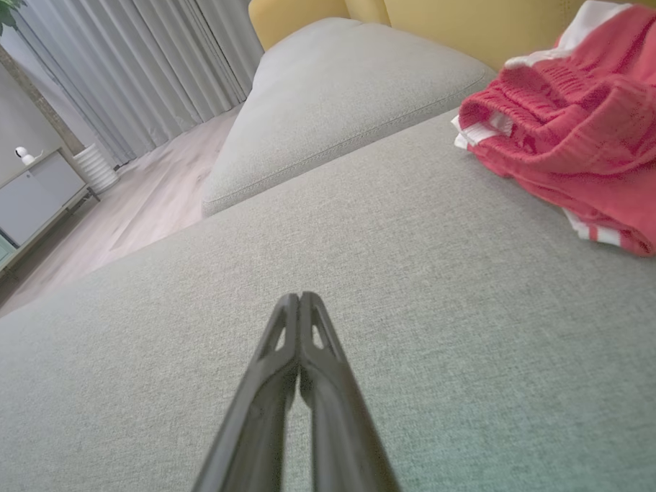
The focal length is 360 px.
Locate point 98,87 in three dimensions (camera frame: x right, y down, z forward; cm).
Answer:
(-223.5, -155.1, 334.7)

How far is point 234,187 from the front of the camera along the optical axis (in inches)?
24.44

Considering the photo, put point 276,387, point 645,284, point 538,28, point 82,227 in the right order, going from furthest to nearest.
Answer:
point 82,227 > point 538,28 > point 645,284 > point 276,387

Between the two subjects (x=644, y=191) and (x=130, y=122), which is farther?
(x=130, y=122)

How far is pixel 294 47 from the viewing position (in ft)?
5.54

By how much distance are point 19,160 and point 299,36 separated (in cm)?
236.5

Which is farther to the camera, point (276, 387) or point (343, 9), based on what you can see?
point (343, 9)

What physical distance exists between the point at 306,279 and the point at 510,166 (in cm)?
14.8

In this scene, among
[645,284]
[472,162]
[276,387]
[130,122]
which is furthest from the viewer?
[130,122]

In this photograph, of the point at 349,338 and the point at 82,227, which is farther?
the point at 82,227

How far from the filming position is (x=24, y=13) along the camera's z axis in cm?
295.8

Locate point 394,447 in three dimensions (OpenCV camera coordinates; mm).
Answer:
(29, 86, 147)

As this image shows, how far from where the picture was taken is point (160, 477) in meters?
0.17

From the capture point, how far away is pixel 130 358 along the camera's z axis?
25.5cm

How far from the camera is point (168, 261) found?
14.43 inches

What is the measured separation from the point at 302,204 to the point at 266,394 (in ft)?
0.93

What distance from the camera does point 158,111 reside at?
3521 millimetres

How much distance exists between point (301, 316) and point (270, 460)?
0.123 feet

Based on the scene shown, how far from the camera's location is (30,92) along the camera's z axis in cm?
264.2

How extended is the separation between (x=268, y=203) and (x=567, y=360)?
30.1 cm

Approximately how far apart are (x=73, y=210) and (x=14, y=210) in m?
0.95

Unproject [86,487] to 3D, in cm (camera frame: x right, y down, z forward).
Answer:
(-14.3, 14.3, 18.3)

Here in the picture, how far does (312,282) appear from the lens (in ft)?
0.79
